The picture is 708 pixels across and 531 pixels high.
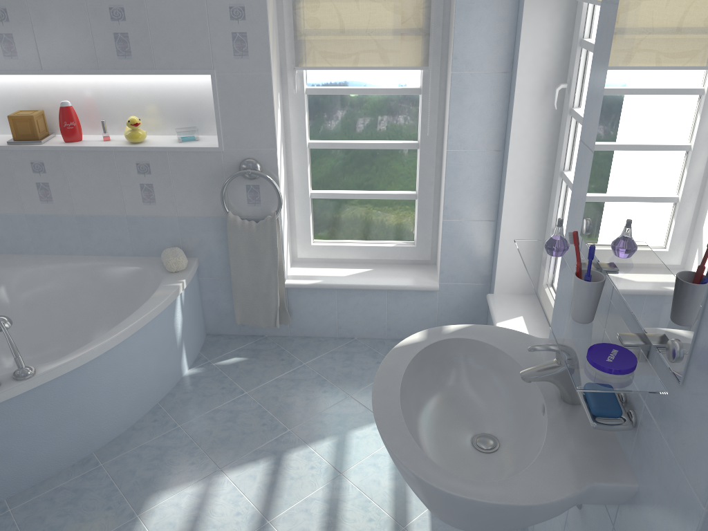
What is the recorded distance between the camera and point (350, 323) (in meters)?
3.15

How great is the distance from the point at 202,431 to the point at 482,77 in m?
1.89

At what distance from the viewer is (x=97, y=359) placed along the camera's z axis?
2365mm

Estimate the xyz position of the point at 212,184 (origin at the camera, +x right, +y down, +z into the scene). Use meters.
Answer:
(-0.66, -0.38, 2.86)

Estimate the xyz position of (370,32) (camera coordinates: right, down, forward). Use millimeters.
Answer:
(71, -1019, 2679)

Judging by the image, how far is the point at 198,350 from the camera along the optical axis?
3077 millimetres

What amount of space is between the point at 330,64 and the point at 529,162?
3.21 feet

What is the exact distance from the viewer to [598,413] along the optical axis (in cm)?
120

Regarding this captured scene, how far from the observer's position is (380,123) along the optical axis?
2888 mm

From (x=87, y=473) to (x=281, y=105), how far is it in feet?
5.76

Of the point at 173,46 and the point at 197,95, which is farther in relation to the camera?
the point at 197,95

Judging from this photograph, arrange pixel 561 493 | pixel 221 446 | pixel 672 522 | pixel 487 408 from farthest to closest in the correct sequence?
1. pixel 221 446
2. pixel 487 408
3. pixel 561 493
4. pixel 672 522

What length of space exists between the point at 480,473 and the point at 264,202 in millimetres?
1822

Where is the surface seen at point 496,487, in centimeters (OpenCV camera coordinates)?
(28, 43, 119)

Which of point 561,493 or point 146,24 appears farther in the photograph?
point 146,24

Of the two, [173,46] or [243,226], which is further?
[243,226]

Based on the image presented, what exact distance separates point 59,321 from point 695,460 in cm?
283

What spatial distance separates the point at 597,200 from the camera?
4.72 feet

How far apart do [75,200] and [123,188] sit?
257mm

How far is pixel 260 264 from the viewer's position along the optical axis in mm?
2946

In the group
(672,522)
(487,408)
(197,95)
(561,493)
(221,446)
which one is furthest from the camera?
(197,95)

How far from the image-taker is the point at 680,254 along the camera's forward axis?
102 centimetres

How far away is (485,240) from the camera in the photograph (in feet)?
9.50
